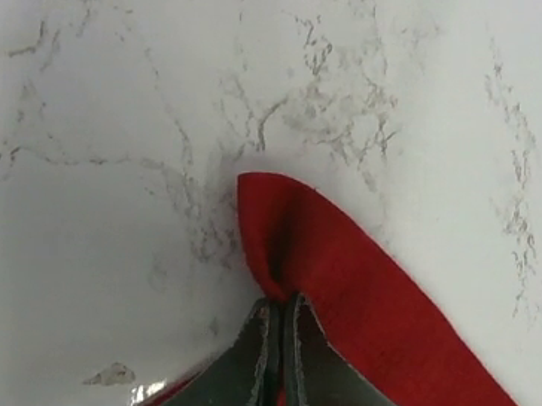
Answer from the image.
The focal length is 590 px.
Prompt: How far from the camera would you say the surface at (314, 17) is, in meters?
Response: Its depth is about 0.14 m.

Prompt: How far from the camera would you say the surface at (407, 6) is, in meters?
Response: Its depth is about 0.15 m.

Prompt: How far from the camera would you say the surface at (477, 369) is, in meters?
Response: Its depth is about 0.19 m.

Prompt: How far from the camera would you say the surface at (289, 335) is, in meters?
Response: Its depth is about 0.11 m.

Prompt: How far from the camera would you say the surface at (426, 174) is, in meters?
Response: Its depth is about 0.17 m.

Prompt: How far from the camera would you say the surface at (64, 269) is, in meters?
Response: Its depth is about 0.13 m.

